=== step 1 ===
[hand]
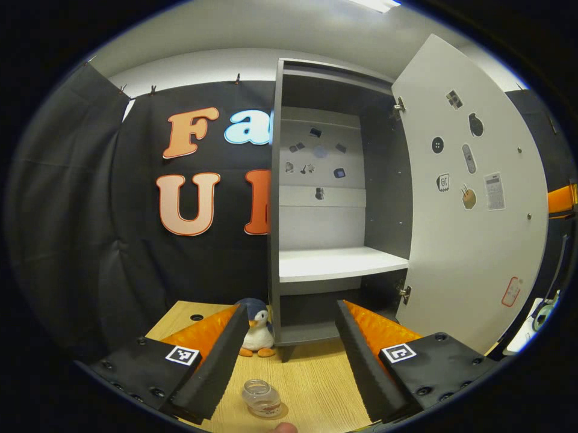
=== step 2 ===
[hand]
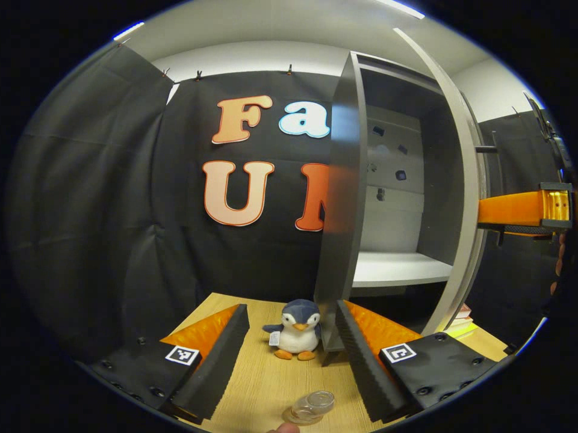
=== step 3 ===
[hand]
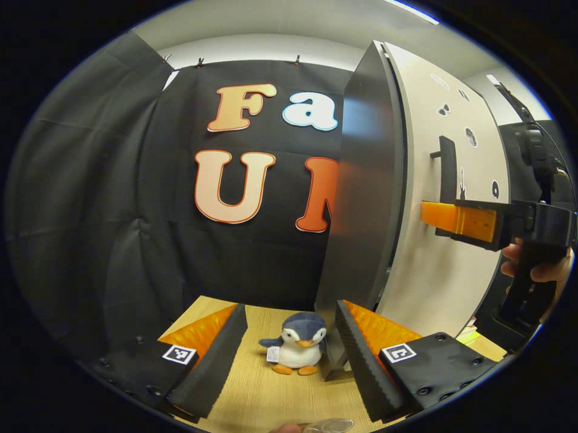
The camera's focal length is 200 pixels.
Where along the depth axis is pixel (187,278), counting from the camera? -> 76.5 cm
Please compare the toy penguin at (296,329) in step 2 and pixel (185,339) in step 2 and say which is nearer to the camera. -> pixel (185,339) in step 2
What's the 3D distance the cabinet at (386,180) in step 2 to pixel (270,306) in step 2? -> 76.6 cm
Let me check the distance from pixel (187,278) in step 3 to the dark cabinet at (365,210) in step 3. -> 81.6 cm
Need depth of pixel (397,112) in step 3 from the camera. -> 22.9 cm
